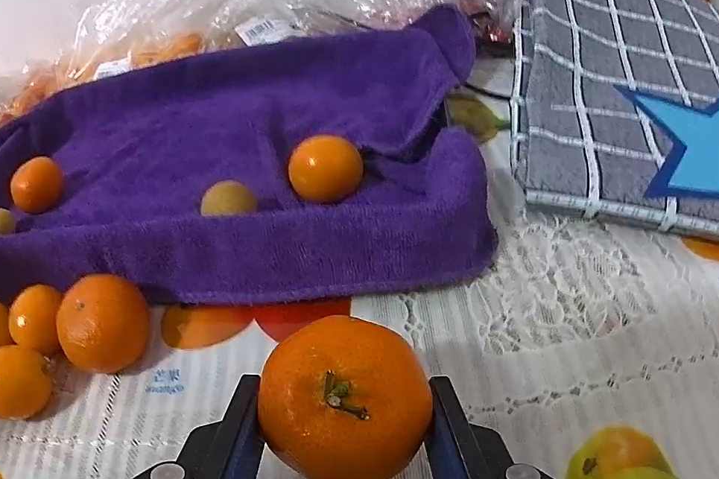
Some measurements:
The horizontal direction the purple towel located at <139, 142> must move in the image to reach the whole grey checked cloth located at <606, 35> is right.
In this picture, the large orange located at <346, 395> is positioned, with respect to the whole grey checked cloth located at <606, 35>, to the left.
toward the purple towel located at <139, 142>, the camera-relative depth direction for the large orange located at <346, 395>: farther
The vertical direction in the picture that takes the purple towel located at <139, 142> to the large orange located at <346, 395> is down.
